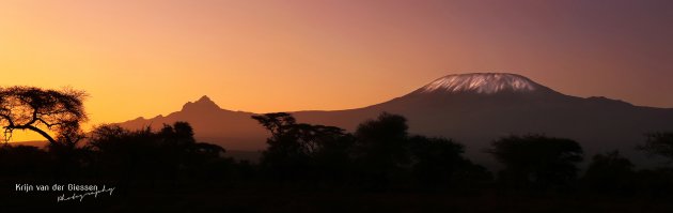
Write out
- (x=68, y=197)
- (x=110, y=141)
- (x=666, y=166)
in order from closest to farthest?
(x=68, y=197), (x=110, y=141), (x=666, y=166)

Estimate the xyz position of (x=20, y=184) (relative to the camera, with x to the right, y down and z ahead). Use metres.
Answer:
(-21.41, 5.29, 38.62)

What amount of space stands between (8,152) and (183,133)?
631 inches

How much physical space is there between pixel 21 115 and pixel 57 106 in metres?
2.45

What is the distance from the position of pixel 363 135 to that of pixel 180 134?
65.0 ft

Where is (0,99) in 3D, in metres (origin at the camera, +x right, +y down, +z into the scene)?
(-24.30, -0.54, 41.19)

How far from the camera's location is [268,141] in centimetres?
6450

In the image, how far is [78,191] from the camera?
116ft

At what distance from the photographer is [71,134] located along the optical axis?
44.3m

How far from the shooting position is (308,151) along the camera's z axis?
212 ft

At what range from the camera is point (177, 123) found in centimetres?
6091

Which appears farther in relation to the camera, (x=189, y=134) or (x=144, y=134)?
(x=189, y=134)

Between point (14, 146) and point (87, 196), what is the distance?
34.3 meters

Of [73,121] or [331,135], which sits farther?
[331,135]

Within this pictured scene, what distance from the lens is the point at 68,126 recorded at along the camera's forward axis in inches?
1729

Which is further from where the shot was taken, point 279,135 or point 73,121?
point 279,135

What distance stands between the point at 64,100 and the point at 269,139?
25.2 metres

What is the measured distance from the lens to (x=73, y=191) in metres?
35.5

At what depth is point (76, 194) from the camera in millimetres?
34562

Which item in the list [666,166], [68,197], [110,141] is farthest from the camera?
[666,166]

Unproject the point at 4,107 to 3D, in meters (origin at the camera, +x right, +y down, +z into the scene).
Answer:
(-23.88, 0.08, 41.00)

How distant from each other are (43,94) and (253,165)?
93.6ft

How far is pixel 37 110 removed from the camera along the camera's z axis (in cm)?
4228
